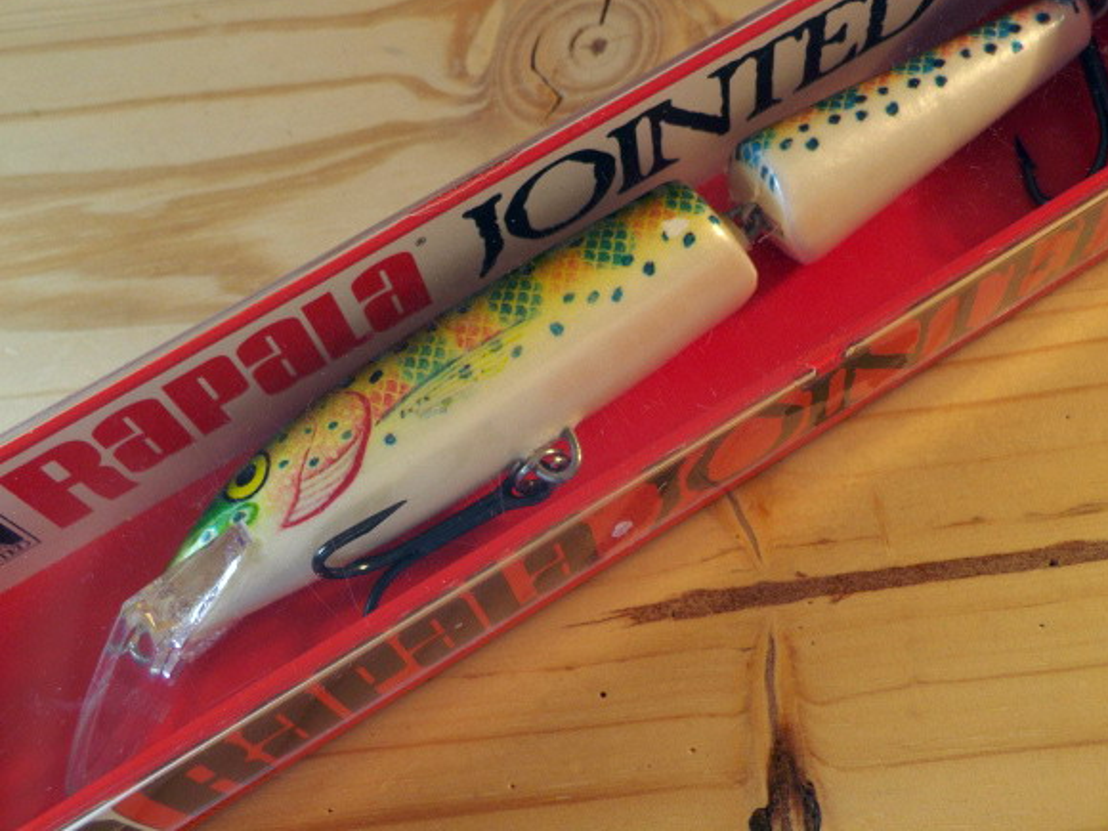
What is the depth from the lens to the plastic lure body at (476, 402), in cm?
14.8
